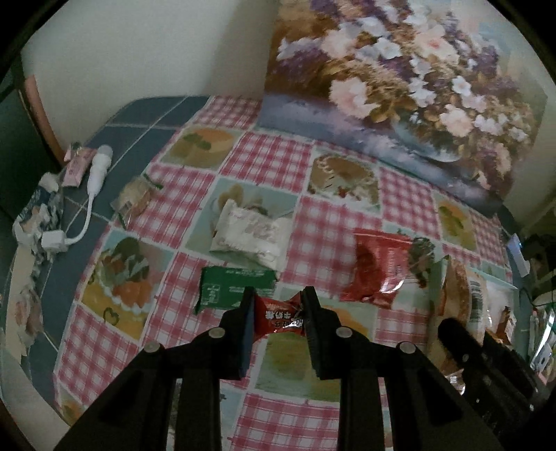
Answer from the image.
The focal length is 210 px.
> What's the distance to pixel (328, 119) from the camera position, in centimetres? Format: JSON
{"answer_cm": 32.3}
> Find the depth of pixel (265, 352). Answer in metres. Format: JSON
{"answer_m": 0.192}
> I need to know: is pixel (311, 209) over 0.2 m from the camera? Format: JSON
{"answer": true}
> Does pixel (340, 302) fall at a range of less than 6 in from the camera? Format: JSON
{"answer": false}
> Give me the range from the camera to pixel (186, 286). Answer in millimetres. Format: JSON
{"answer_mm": 217}
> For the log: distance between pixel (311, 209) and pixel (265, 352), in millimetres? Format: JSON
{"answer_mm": 185}
